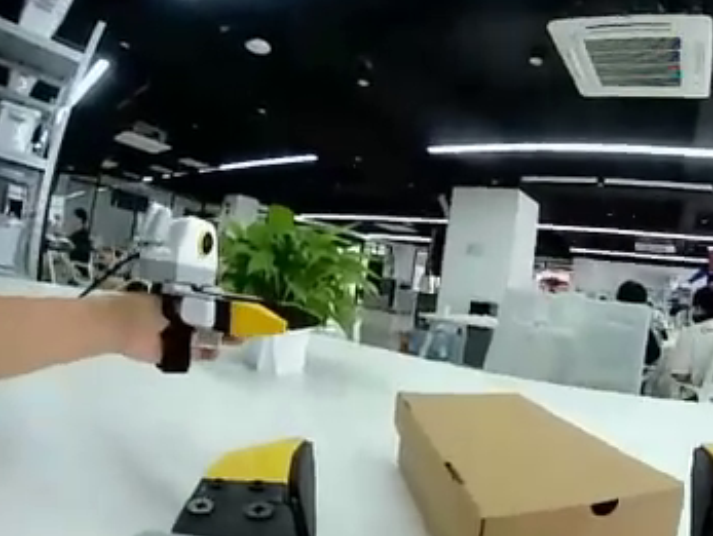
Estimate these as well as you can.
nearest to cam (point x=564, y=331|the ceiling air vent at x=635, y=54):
Point x=564, y=331.
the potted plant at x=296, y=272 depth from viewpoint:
84 centimeters.
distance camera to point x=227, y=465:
10 centimeters.
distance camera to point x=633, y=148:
324 centimeters.
